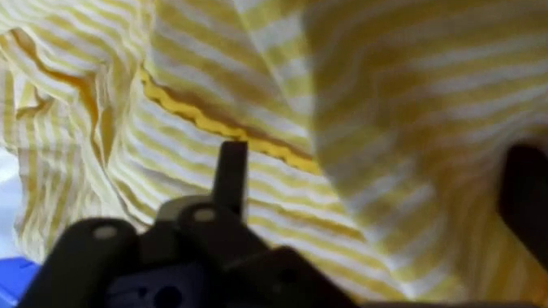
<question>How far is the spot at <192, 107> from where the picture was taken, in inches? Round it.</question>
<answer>6 inches</answer>
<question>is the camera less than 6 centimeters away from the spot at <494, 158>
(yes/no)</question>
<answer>no</answer>
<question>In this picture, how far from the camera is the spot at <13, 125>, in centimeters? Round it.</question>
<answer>30 centimeters</answer>
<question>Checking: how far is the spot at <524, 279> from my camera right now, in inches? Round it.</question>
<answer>6 inches</answer>
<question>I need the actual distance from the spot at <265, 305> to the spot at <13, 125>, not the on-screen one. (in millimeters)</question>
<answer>254 millimeters</answer>
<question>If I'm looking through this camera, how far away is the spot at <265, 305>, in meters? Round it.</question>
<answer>0.09 meters</answer>
